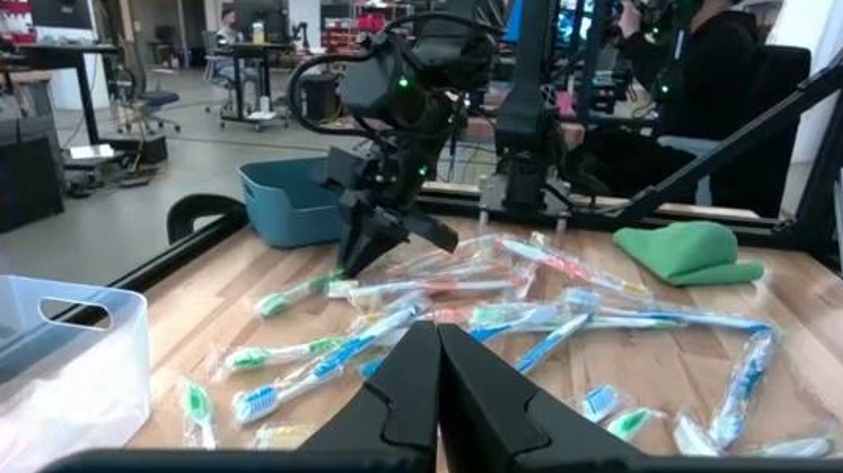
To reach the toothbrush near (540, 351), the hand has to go right.
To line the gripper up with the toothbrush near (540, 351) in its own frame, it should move 11 cm to the right and 15 cm down.
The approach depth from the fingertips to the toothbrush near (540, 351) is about 27 cm.
